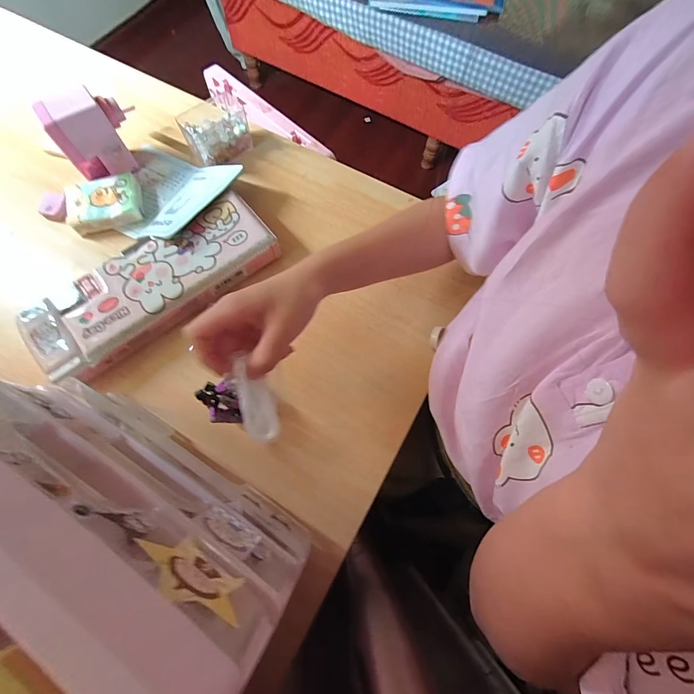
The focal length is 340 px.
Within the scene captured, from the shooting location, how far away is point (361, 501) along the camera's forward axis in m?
0.297

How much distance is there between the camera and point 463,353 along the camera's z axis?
26.3cm

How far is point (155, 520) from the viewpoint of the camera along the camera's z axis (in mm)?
157

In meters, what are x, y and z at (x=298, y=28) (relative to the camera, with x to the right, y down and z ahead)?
(-0.172, -1.122, 1.198)

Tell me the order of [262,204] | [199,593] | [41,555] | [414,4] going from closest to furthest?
[41,555]
[199,593]
[262,204]
[414,4]

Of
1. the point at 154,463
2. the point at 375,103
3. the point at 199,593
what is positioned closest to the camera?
the point at 199,593

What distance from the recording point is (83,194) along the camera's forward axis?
38.2 centimetres

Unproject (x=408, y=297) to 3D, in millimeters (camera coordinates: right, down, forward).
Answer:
(66, -52, 360)

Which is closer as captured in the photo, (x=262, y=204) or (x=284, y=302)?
(x=284, y=302)

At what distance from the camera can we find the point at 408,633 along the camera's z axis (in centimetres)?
24.1

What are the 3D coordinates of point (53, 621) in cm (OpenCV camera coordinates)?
(-6.8, 6.4, 7.9)

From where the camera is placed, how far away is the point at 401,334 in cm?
35.1

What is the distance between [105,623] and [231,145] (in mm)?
457

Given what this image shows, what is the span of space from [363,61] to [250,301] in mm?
1333

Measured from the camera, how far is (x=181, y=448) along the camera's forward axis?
297 millimetres

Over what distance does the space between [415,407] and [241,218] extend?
0.261 metres

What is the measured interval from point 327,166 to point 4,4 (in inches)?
97.10

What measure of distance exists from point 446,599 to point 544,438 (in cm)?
77.9

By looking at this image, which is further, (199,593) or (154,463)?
(154,463)

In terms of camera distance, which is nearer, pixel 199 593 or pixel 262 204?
pixel 199 593

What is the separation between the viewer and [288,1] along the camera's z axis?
1.108 metres

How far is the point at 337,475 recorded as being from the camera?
0.999ft

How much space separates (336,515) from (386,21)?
4.286 ft
